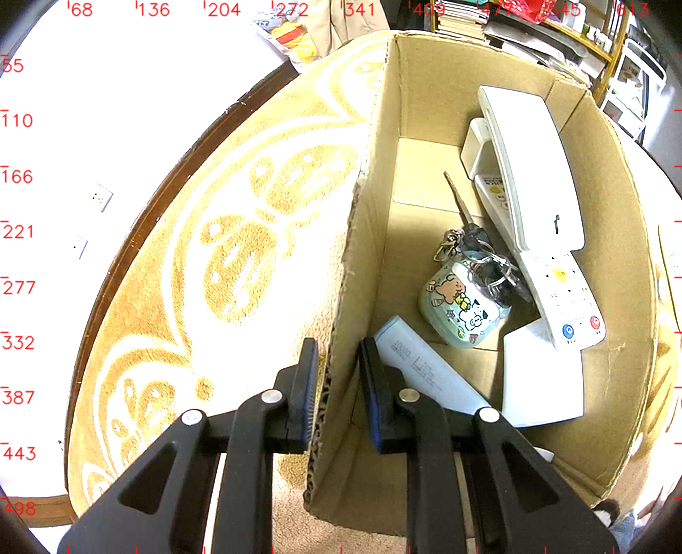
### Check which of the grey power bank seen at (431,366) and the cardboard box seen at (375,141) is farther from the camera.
the grey power bank

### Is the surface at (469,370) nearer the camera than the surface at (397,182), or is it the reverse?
the surface at (469,370)

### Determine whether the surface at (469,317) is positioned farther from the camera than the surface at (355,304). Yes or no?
yes

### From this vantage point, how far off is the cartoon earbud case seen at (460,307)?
about 5.7 inches

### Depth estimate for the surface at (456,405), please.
about 5.2 inches

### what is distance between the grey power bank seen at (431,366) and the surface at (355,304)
about 3.0 inches

